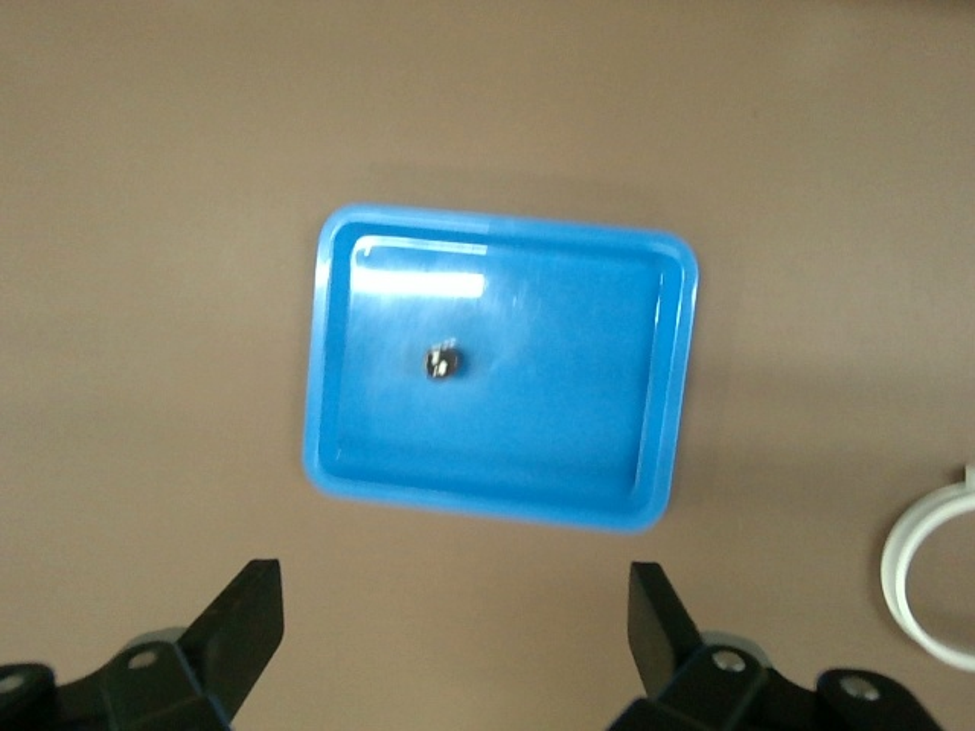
With the gripper as reference, the blue tray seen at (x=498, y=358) sits to the right.
In the eye-in-hand camera, the up/down gap between the gripper's aim and the blue tray is 41mm up.
Ignoring sideways offset, the blue tray is ahead of the fingertips along the tool axis by 388mm.
